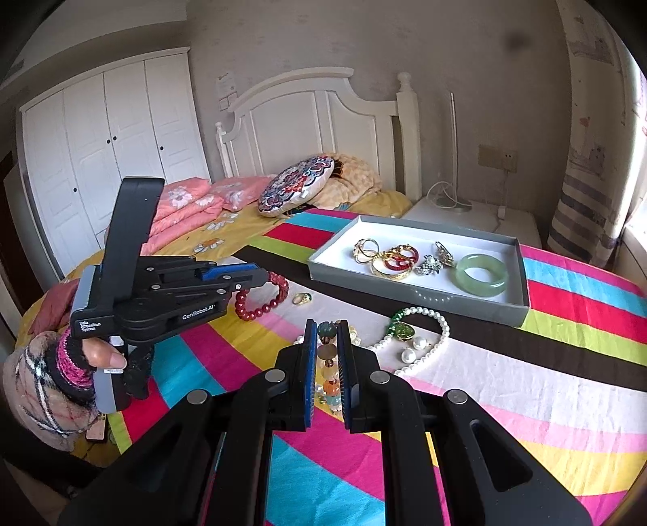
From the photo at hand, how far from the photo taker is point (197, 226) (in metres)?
1.191

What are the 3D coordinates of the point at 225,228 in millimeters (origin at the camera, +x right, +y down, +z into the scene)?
(-465, -180, 1085)

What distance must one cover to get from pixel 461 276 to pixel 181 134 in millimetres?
2494

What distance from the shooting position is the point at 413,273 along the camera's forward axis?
33.3 centimetres

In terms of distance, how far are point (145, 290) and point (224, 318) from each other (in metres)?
0.174

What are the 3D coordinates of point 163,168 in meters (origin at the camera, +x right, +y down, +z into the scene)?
(-1.474, -0.898, 1.785)

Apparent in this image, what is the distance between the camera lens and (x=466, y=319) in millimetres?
249

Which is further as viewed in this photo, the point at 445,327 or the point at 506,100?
the point at 506,100

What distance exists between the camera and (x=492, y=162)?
79.3 centimetres

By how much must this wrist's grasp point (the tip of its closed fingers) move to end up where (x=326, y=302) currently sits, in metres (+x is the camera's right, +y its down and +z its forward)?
(0.001, 0.008, 0.188)

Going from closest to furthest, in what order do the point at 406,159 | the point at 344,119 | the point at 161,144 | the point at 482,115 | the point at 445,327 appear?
the point at 445,327 < the point at 482,115 < the point at 406,159 < the point at 344,119 < the point at 161,144

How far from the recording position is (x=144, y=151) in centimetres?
159.1

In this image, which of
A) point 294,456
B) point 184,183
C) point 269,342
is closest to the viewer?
point 294,456

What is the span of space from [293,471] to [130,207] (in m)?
0.218

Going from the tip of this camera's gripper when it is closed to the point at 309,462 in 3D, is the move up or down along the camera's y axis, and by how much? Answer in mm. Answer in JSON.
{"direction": "down", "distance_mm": 117}

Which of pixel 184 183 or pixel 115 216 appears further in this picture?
pixel 184 183

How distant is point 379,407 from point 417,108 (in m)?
1.127

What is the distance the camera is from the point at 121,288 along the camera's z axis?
122mm

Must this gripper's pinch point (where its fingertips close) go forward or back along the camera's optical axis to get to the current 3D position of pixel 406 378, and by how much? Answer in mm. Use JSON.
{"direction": "forward", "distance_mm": 77}

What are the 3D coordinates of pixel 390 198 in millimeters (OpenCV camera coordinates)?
(274, -295, 1010)

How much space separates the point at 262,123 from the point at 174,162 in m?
1.099

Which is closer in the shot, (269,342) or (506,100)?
(269,342)

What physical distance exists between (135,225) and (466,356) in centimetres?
29.5

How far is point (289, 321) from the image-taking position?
29.7 centimetres

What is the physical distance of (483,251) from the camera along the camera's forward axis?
0.345 metres

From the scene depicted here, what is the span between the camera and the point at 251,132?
4.879 feet

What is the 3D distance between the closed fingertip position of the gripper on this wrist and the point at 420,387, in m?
0.128
